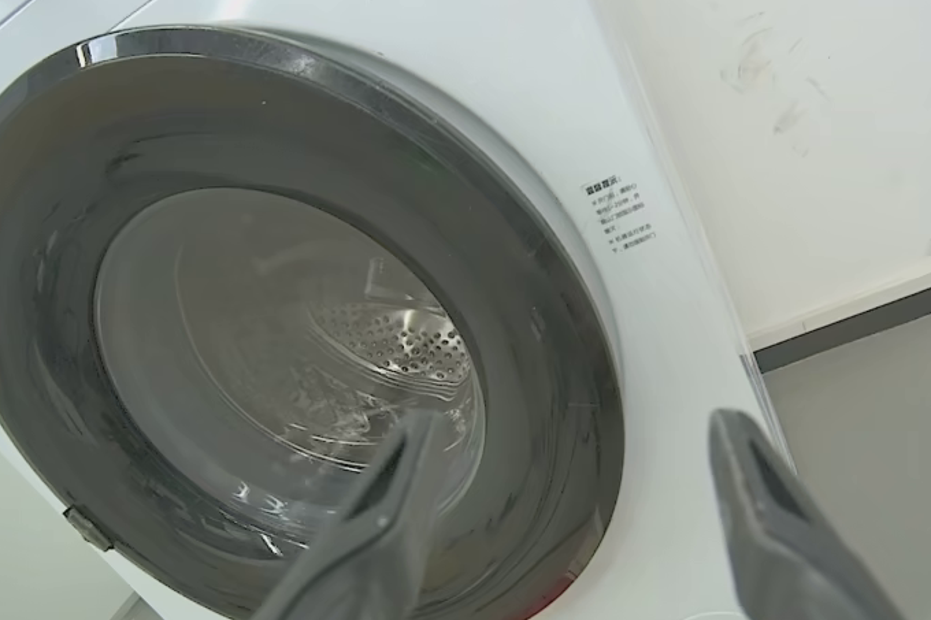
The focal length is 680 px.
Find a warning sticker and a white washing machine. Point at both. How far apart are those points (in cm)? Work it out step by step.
Warning sticker: pixel (614, 195), depth: about 42.2 cm
White washing machine: pixel (212, 160), depth: about 39.9 cm
Offset in the image plane: about 23.9 cm
Depth offset = 42.2 - 39.9 = 2.3 cm
Total distance = sqrt(offset in the image plane^2 + depth offset^2) = sqrt(23.9^2 + 2.3^2) = 24.0 cm
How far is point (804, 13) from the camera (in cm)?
88.3
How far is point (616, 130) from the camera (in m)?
0.402
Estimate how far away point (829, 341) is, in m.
1.103
